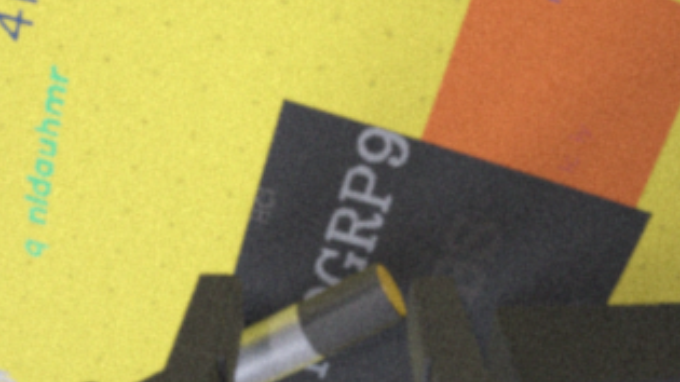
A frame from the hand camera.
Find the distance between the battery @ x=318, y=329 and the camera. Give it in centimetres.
From the viewpoint of this photo, the battery @ x=318, y=329 is 15.6 centimetres away.
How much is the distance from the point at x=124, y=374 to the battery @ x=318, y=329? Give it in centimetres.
From the point at x=124, y=374 to the battery @ x=318, y=329 it is 6.0 centimetres.
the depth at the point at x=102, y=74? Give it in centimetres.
The camera is separated from the point at x=102, y=74 by 14.8 centimetres.
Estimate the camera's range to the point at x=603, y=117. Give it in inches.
The point at x=603, y=117 is at a depth of 5.9 inches.
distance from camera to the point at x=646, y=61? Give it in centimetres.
From the viewpoint of this photo, the point at x=646, y=61 is 14.6 centimetres away.
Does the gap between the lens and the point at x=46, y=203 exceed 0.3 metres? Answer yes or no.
No.
